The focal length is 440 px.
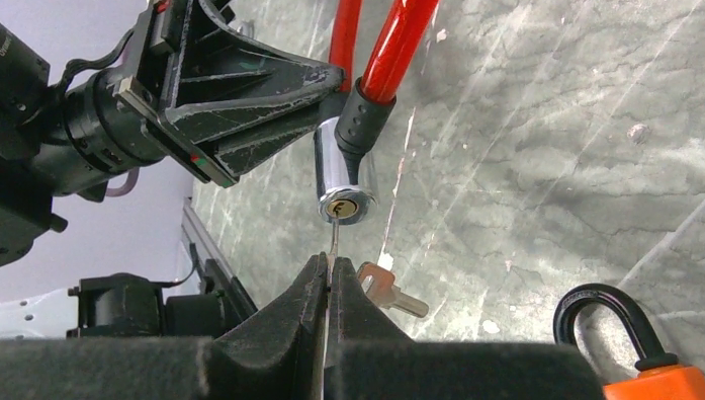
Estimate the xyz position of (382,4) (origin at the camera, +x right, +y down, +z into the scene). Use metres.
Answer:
(0.018, -0.118, 0.268)

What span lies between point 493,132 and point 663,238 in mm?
79

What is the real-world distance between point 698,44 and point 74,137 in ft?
0.935

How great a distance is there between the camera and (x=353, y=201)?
168 millimetres

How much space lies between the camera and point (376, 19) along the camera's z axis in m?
0.273

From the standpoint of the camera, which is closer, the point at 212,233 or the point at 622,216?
the point at 622,216

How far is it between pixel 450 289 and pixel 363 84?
0.109 metres

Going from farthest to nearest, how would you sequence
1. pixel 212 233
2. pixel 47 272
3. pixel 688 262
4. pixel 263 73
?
pixel 47 272, pixel 212 233, pixel 263 73, pixel 688 262

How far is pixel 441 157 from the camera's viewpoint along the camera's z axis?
0.720 feet

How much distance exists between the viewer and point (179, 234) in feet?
2.423

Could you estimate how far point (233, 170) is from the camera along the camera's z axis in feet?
0.778

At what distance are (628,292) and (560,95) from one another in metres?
0.074

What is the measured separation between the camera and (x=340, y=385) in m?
0.031

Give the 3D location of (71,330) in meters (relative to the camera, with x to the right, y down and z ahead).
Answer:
(-0.251, 0.116, 0.381)

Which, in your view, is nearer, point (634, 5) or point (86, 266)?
point (634, 5)

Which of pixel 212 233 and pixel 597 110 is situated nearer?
pixel 597 110

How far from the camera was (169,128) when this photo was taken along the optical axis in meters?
0.206

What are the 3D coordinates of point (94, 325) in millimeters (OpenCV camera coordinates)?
(-237, 115, 394)

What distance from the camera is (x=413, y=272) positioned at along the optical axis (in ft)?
0.766

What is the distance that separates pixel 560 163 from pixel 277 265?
0.912ft

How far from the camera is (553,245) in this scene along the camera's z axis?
0.543 feet

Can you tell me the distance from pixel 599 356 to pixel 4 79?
303 mm

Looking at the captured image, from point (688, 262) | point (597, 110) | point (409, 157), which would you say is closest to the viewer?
point (688, 262)
